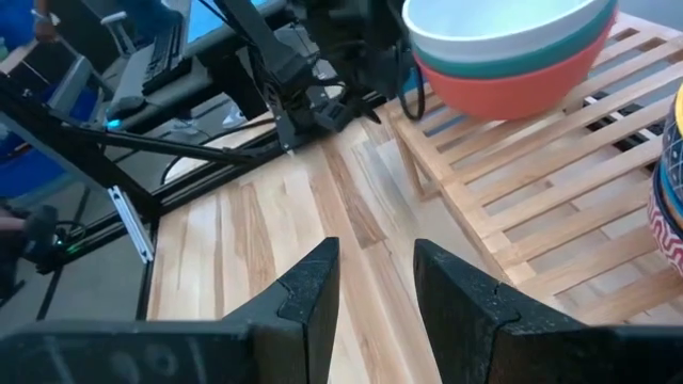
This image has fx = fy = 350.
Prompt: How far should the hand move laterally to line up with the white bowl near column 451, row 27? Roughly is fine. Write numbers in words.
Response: Nine centimetres right.

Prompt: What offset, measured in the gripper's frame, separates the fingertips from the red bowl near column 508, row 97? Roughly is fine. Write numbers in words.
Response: Eleven centimetres right, then three centimetres up, then eighteen centimetres forward.

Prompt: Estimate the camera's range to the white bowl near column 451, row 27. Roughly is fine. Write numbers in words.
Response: Thirty-two centimetres.

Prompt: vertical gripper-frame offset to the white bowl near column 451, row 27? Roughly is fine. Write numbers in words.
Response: Nine centimetres up.

